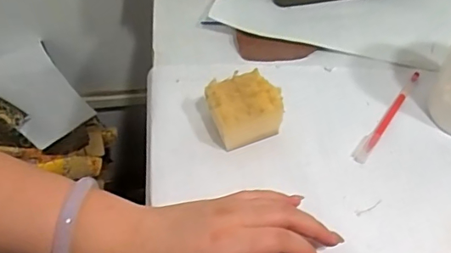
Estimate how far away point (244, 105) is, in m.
0.449
